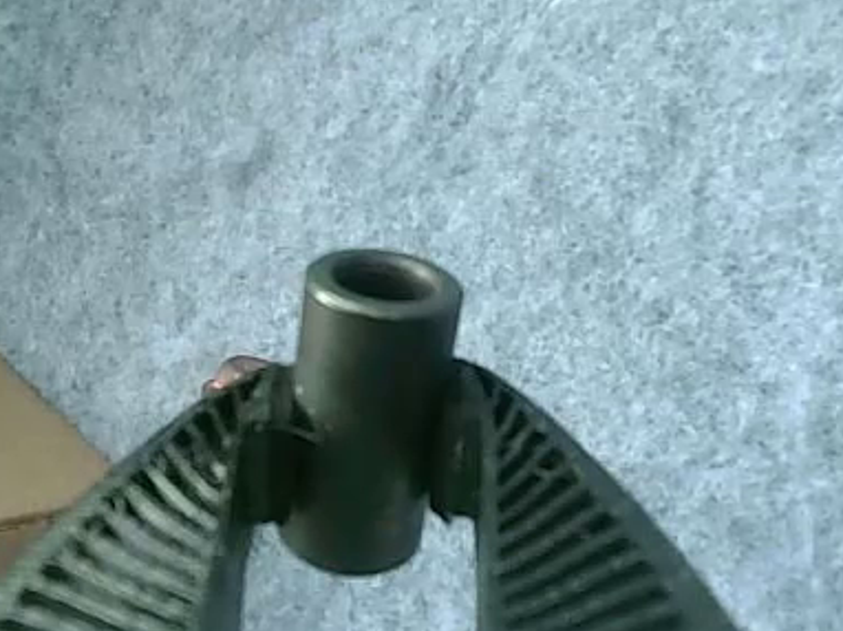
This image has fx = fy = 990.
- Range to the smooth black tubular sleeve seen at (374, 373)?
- 11.2cm.
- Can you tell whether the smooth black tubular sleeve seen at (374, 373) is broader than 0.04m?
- No.
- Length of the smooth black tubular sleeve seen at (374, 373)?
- 3.9cm.
